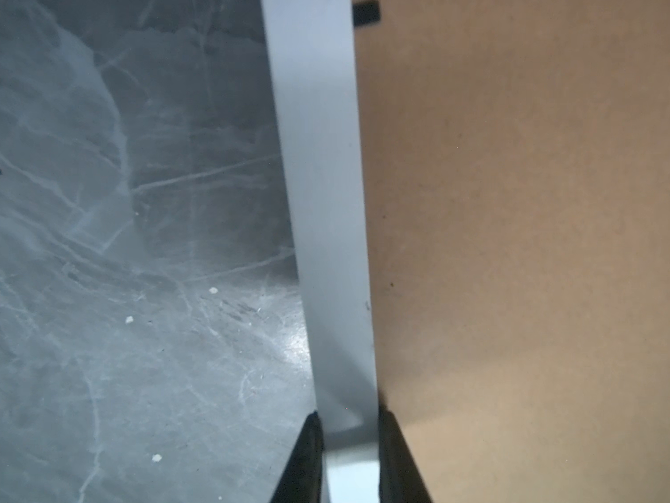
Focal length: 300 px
Compute the depth difference, the surface at <5, 485> minus the surface at <181, 220>. Roughly is fine. Use a full sentence. -> Along the depth axis, the surface at <5, 485> lies beyond the surface at <181, 220> by 3 cm.
Depth-wise, which is further back, the surface at <233, 225> or the surface at <28, 471>? Use a full sentence. -> In this photo, of the surface at <233, 225> and the surface at <28, 471>, the more distant one is the surface at <28, 471>.
Depth ordering question: the surface at <68, 404> in front of the surface at <605, 95> relative to the camera? -> no
From where this photo was taken, how far away is the surface at <558, 49>? Roughly is fine. Use a full sentence. -> From the viewpoint of this photo, the surface at <558, 49> is 7 cm away.
Roughly how far is the surface at <5, 485> from the surface at <233, 225> in the actual scene? Roughly is fine. Use a full sentence. -> Taking depth into account, the surface at <5, 485> and the surface at <233, 225> are 18 cm apart.
How much distance lies between the surface at <28, 471> and the surface at <558, 49>, point to point? Roughly is fine. Use a full sentence. -> The segment joining the surface at <28, 471> and the surface at <558, 49> has a length of 28 cm.
